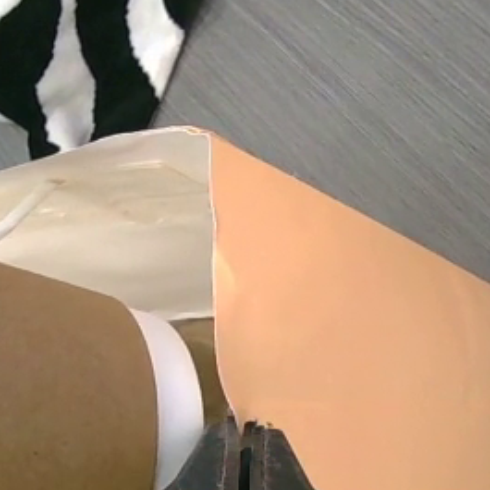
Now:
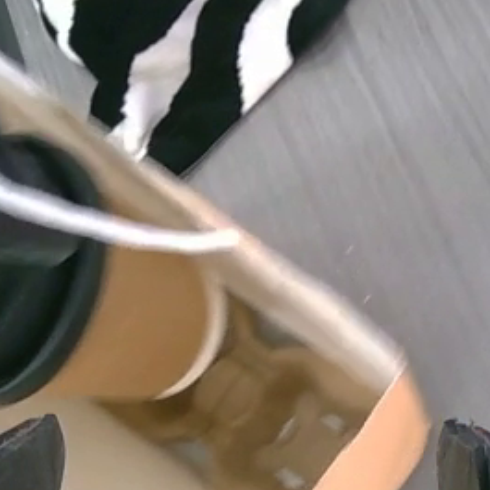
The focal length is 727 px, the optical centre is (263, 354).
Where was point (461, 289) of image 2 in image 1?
[411, 165]
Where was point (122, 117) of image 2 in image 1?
[55, 148]
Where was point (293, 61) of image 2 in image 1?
[184, 31]
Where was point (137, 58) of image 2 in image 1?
[39, 87]
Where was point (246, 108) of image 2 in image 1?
[160, 91]
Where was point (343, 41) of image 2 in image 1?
out of view
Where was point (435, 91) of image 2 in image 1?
out of view
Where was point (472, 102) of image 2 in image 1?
out of view
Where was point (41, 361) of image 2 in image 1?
moved
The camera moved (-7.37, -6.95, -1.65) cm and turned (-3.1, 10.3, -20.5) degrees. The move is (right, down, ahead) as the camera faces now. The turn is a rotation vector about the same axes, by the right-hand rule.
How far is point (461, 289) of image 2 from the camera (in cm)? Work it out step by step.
Match in image 1: (411, 165)
Lens distortion: small
With the camera's turn undone = (411, 165) rotated by (3.1, -10.3, 20.5) degrees = (345, 169)
Disparity in y = 169 - 289 = -120 px
Pixels from centre = 169 - 354 = -185 px
Depth = (focal length * move down - pixels from centre * move ahead) / disparity = (727 * (-6.95) - (-185) * (-1.65)) / (-120) = (-5052.65 - 305.25) / (-120) = -5357.9 / (-120) = 44.6 cm
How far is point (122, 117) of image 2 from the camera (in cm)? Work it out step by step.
Match in image 1: (55, 148)
Lens distortion: small
With the camera's turn undone = (55, 148) rotated by (3.1, -10.3, 20.5) degrees = (4, 2)
Disparity in x = 4 - 122 = -118 px
Pixels from centre = 4 - 263 = -259 px
Depth = (focal length * move right - pixels from centre * move ahead) / disparity = (727 * (-7.37) - (-259) * (-1.65)) / (-118) = (-5357.99 - 427.35) / (-118) = -5785.34 / (-118) = 49.0 cm
